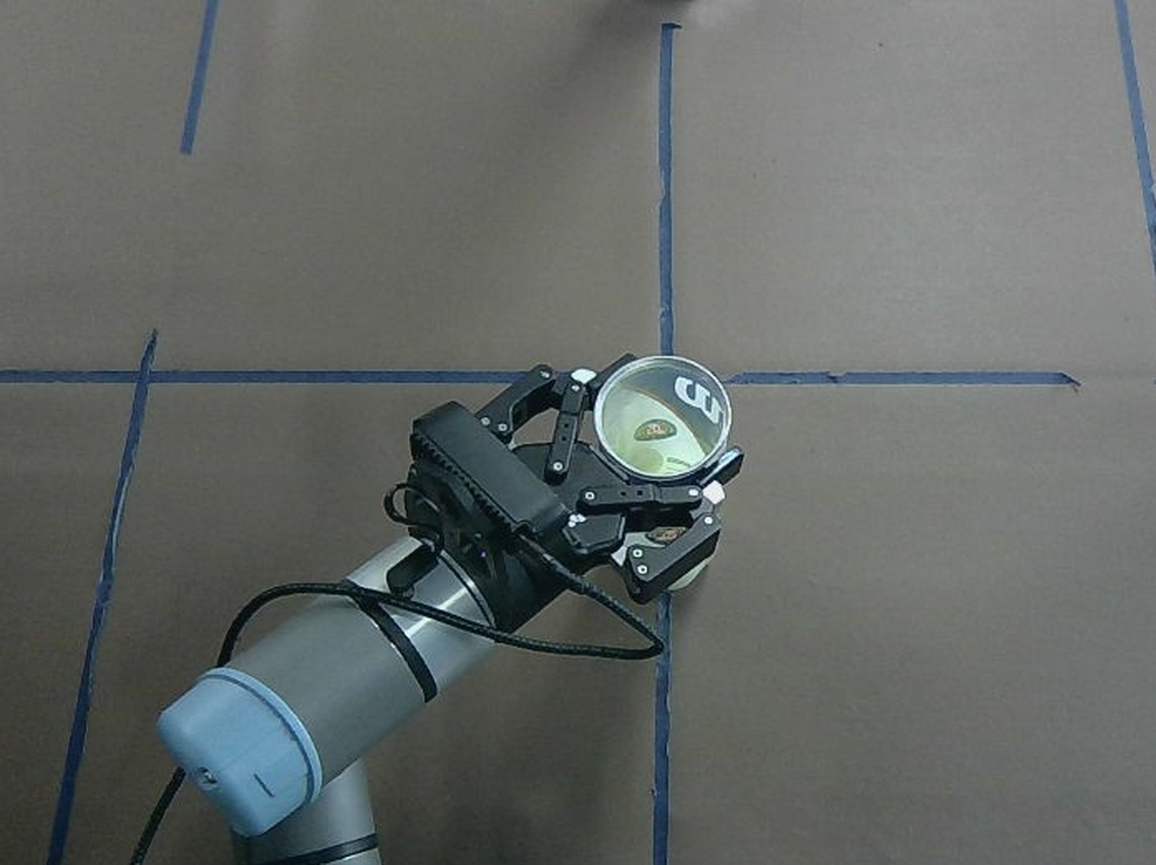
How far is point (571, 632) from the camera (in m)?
0.83
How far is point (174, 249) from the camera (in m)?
0.93
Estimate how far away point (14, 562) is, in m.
0.84
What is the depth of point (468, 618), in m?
0.57
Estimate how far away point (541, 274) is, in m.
0.93
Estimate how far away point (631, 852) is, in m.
0.77
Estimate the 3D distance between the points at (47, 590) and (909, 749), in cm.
61.9
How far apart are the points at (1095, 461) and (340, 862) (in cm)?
60.1
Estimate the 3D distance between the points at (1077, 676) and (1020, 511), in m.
0.13
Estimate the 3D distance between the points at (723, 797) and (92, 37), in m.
0.85
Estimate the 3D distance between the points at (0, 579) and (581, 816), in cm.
45.6
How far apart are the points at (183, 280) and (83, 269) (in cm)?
8.1
